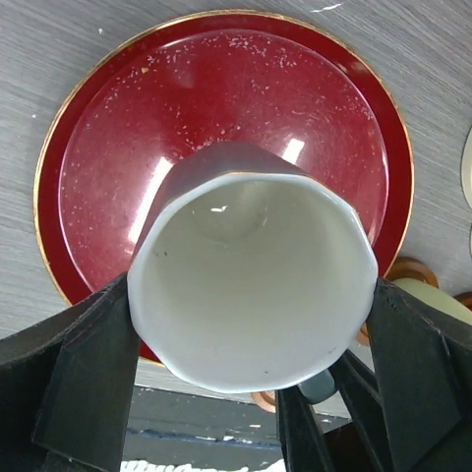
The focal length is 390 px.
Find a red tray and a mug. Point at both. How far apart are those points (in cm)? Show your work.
Red tray: at (257, 78), depth ≈ 28.5 cm
Mug: at (252, 277), depth ≈ 19.5 cm
Offset across the image ≈ 13.9 cm
Depth offset = 28.5 − 19.5 = 9.0 cm
Straight-line distance = √(offset across the image² + depth offset²) = √(13.9² + 9.0²) = 16.6 cm
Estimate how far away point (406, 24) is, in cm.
30.0
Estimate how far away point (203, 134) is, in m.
0.292
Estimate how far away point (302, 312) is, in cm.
16.2
